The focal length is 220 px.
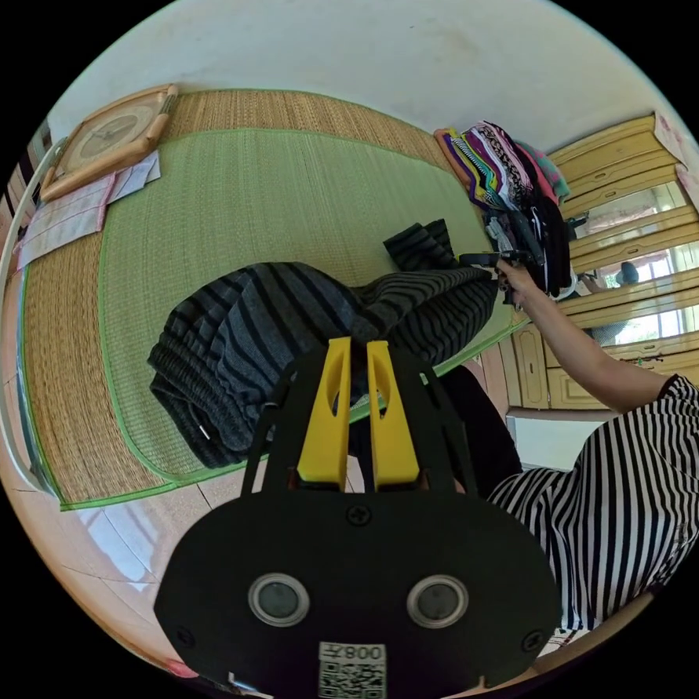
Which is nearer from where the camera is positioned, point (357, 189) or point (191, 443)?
point (191, 443)

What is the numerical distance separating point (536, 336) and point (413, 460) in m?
1.922

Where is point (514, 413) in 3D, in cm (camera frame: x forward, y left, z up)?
(162.6, -150.6, -58.4)

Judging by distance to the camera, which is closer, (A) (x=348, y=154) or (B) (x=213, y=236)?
(B) (x=213, y=236)

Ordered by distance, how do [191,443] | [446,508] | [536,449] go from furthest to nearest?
1. [536,449]
2. [191,443]
3. [446,508]

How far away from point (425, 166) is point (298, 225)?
59.5 cm

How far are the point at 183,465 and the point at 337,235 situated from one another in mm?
480

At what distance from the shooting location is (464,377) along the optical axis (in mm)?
510

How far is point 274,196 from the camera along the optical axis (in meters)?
0.349

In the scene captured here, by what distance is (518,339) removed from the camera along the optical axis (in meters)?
1.492

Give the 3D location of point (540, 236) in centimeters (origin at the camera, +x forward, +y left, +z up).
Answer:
(56.2, -70.8, 42.4)

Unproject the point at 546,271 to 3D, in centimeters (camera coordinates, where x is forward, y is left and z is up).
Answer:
(61.3, -76.3, 30.8)

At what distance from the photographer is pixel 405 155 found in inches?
21.57

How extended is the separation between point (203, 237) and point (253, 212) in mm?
99

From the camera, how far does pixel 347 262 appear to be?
0.410 meters

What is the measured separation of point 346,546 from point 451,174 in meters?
1.076

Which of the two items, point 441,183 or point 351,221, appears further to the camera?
point 441,183

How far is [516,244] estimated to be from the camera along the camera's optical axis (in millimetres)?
653

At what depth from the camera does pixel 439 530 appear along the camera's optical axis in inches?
1.63

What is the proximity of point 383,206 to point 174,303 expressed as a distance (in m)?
0.489

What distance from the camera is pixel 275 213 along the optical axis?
13.70 inches

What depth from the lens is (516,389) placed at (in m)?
1.611

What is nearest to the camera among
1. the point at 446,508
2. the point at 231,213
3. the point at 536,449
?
the point at 446,508
